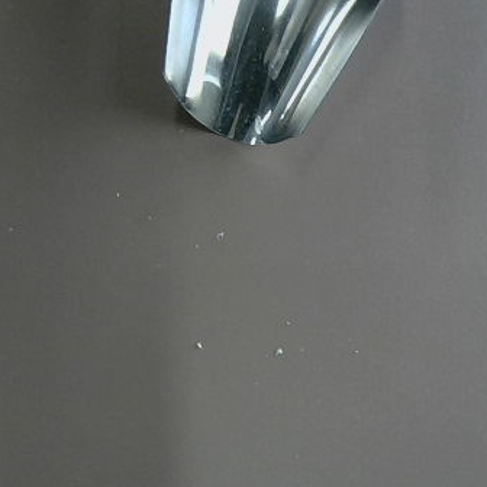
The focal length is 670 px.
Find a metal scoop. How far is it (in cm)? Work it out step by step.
Pixel: (280, 18)
Edges: (168, 11), (367, 30)
Size in the image = √((367 - 168)² + (30 - 11)²) = 200 px
True size ≈ 8.7 cm
Depth = focal length × true size / size in the image = 670 × 8.7 / 200 = 29.1 cm
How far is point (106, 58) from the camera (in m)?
0.320
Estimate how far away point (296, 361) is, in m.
0.330
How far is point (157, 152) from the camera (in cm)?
32.3
